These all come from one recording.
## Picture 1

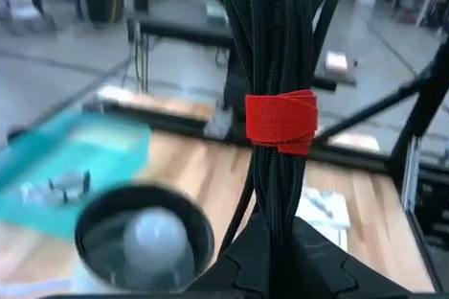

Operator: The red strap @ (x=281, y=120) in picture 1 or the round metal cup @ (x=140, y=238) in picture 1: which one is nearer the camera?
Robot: It's the red strap.
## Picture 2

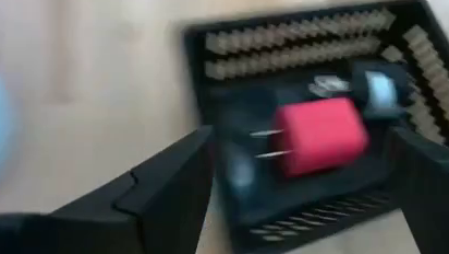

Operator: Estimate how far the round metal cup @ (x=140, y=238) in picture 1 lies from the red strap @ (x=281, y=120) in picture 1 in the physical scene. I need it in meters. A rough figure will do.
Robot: 0.21 metres
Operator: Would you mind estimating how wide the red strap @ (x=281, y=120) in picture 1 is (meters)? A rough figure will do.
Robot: Somewhere near 0.02 metres.
